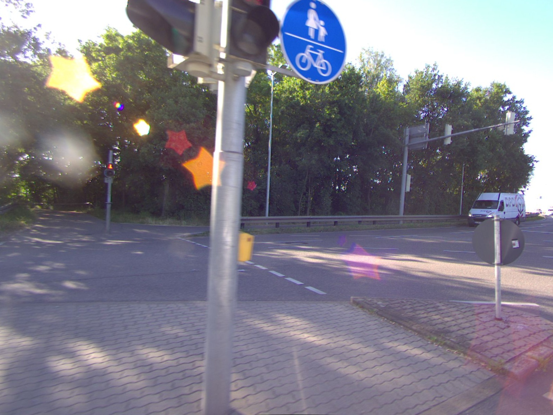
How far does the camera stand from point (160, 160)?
1767 cm

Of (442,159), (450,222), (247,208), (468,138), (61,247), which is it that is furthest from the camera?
(442,159)

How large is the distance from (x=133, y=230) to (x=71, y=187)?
22916 mm

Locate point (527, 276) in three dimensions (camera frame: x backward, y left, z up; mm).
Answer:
(-7004, -5399, -1423)

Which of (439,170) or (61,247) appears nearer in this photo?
(61,247)

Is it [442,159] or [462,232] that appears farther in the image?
[442,159]

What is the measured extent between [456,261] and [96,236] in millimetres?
12475

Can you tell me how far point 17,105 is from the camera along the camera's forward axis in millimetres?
17679

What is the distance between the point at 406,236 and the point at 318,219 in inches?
314

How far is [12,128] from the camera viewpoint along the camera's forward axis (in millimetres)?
14411

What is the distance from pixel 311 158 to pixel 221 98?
18913 millimetres

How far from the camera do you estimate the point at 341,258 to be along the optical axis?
852cm

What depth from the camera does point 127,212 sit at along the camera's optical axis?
1990 cm

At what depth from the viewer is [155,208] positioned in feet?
67.2

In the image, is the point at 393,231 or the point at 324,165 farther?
the point at 324,165

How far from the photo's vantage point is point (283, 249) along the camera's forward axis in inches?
398

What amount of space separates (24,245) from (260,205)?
43.6ft

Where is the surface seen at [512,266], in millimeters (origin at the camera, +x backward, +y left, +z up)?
(-8000, -5777, -1379)

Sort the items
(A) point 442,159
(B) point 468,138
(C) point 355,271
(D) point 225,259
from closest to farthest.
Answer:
(C) point 355,271 < (D) point 225,259 < (B) point 468,138 < (A) point 442,159

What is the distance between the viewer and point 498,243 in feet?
13.9

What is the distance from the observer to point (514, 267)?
314 inches

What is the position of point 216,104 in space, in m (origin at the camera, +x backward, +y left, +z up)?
(-2.30, 0.40, 0.66)

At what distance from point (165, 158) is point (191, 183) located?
2.06 metres
